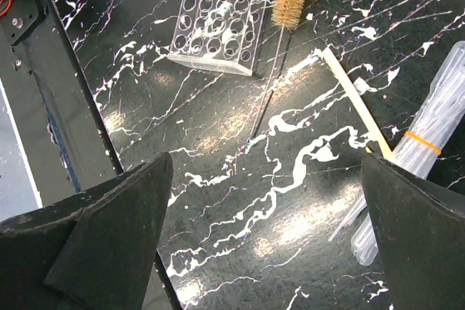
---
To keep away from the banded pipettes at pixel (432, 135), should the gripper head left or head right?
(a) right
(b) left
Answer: b
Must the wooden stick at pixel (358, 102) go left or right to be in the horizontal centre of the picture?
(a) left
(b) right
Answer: a
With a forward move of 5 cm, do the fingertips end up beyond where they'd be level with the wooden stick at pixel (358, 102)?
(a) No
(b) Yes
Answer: a
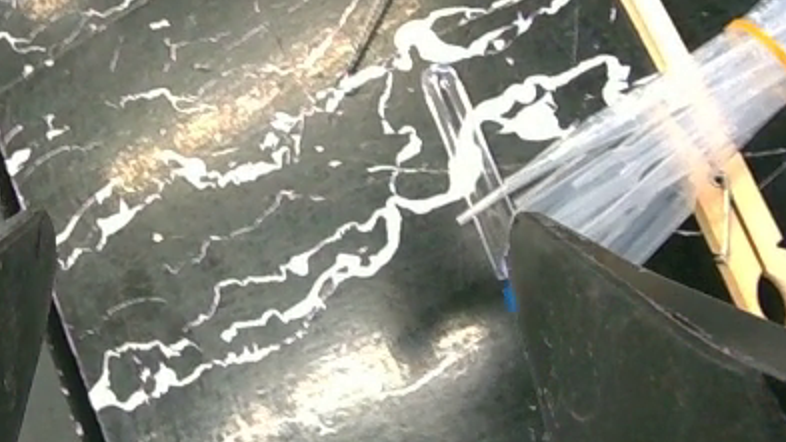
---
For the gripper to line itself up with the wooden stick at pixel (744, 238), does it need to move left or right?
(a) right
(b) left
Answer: a
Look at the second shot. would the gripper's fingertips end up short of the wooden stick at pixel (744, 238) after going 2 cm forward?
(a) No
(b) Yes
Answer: b
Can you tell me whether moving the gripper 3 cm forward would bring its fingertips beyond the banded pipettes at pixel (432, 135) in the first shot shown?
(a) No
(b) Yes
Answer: a
